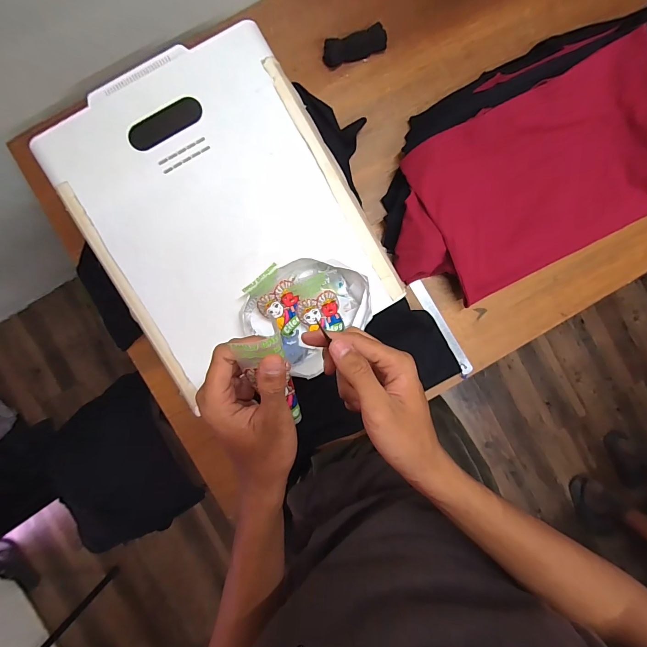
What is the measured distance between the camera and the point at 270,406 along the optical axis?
0.826ft

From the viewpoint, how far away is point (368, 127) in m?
0.716

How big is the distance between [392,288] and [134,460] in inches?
39.40

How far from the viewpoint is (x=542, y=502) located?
1542 mm

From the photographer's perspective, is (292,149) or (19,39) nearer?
(292,149)

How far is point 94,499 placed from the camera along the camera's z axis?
39.39 inches

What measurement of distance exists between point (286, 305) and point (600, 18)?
911 millimetres

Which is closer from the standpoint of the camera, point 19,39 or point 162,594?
point 19,39

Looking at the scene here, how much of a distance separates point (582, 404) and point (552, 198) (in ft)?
4.123

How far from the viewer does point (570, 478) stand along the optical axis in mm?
1553

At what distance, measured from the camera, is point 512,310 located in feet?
2.406

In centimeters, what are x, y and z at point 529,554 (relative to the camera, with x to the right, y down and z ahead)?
(16.9, 19.0, 28.0)

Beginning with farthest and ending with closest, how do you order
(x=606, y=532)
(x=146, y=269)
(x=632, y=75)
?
(x=606, y=532), (x=632, y=75), (x=146, y=269)

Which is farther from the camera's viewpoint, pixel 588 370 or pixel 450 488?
pixel 588 370

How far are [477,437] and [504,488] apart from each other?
253 millimetres

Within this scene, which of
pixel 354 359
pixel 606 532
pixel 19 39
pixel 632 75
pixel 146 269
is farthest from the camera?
pixel 606 532

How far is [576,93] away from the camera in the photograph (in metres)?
0.647

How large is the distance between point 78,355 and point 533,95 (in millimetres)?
1746

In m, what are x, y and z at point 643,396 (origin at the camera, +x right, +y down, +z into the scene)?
(1.439, 0.327, 1.534)

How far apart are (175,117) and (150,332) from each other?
34.3 centimetres

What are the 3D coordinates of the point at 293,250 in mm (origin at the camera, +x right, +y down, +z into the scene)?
(-50, -123, 571)

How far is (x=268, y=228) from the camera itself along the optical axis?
561 mm

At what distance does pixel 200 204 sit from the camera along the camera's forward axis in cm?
54.0
